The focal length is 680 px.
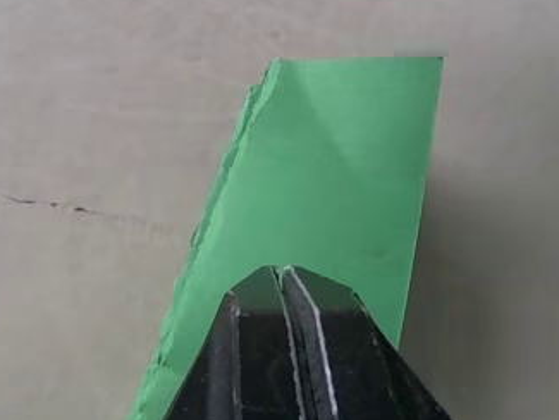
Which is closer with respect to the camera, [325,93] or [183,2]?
[325,93]

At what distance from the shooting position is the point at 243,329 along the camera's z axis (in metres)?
0.072

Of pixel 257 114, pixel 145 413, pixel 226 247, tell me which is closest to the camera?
pixel 145 413

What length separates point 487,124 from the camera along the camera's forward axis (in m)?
0.172

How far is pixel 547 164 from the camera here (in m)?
0.168

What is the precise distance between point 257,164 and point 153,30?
0.187 ft

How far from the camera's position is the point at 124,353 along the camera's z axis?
0.110 m

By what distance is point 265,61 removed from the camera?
0.167 metres

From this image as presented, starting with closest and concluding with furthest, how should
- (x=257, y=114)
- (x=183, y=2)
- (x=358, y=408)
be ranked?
(x=358, y=408)
(x=257, y=114)
(x=183, y=2)

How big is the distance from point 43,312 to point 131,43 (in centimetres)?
7.3

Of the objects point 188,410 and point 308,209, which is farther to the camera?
point 308,209

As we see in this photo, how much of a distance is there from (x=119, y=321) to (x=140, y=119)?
4.9 cm

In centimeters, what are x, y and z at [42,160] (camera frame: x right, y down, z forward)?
(-4.6, -1.0, 13.0)

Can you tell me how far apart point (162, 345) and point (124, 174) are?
4.1 cm

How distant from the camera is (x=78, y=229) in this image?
0.122m

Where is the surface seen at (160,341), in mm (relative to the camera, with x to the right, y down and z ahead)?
(-19, 22, 108)

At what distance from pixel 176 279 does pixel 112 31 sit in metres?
0.069

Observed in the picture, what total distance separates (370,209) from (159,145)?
48mm

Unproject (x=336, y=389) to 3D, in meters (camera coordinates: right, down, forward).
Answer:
(0.005, 0.017, 0.065)

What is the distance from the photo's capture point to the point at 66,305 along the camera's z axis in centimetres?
11.3

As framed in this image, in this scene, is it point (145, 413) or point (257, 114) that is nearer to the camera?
point (145, 413)

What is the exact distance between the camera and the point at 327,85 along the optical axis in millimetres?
138

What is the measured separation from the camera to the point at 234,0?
7.04 inches
